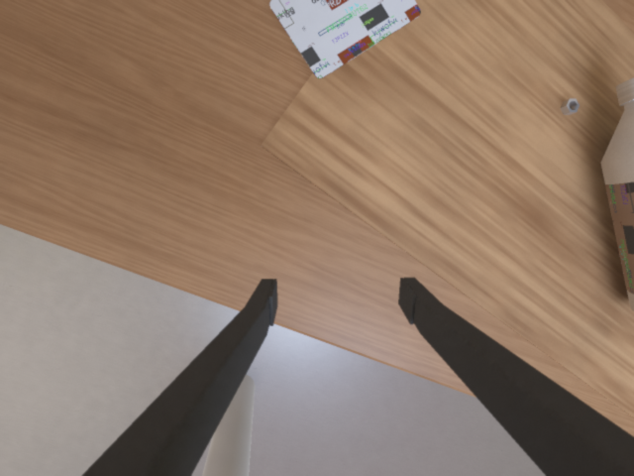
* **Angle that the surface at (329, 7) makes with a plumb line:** 90 deg
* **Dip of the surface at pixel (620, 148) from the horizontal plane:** 79 deg
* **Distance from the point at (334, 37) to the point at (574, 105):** 18.0 cm
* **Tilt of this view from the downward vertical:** 10 deg
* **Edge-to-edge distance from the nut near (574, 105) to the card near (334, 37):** 12.2 cm
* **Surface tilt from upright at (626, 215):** 14 deg
